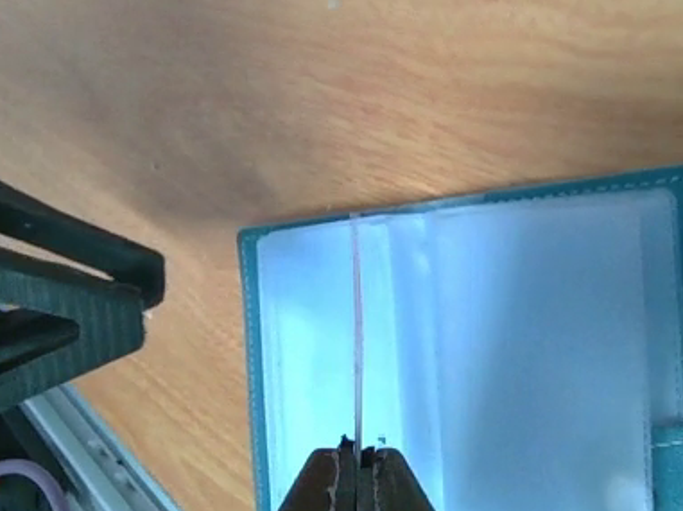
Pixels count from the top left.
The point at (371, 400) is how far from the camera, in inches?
About 7.5in.
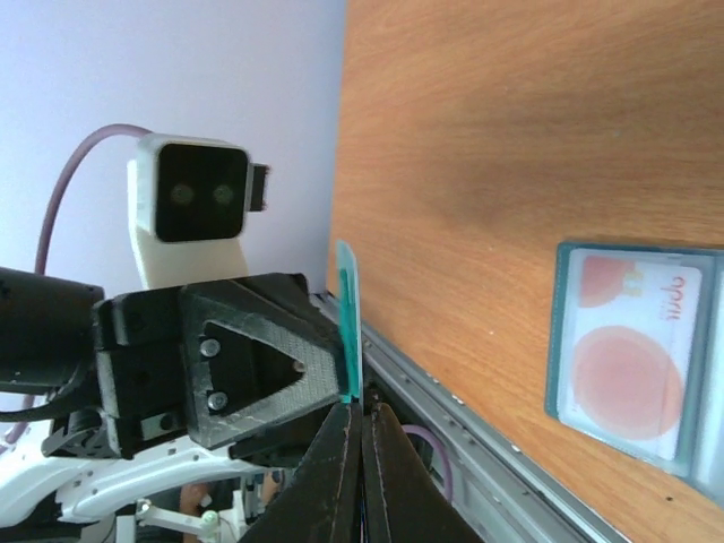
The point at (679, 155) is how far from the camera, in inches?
About 7.8in.
